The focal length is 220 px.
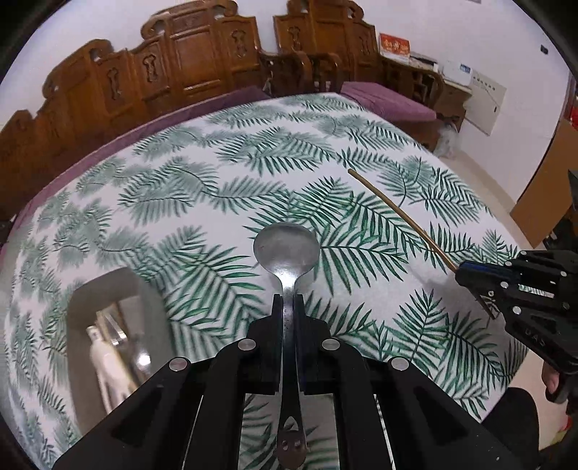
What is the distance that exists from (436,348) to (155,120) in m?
1.301

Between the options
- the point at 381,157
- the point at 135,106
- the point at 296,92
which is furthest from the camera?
the point at 135,106

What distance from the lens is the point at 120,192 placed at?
33.6cm

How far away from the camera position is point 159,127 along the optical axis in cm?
78.2

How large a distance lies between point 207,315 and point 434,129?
1296mm

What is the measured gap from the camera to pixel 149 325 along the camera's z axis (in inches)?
6.10

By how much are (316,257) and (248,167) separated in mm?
249

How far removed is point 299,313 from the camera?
0.335 feet

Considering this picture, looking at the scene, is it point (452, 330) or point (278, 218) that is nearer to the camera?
point (452, 330)

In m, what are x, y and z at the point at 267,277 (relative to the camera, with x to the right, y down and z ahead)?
(-0.022, 0.033, 0.230)

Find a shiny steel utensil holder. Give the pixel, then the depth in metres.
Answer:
(105, 300), 0.192 metres

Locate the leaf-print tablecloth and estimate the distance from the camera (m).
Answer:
[217, 174], 0.337 m

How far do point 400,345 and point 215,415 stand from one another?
0.636 ft

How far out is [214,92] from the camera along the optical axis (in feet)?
3.017

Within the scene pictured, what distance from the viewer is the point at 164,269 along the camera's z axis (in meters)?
0.237

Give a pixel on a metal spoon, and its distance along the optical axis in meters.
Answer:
(286,249), 0.155 meters

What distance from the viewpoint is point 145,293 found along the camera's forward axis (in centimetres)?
17.2

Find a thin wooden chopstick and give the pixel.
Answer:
[399, 212]

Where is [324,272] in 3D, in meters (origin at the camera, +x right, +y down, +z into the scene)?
(0.038, 0.028, 0.232)

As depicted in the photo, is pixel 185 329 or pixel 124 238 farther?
pixel 124 238

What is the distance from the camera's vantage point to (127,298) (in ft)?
0.689
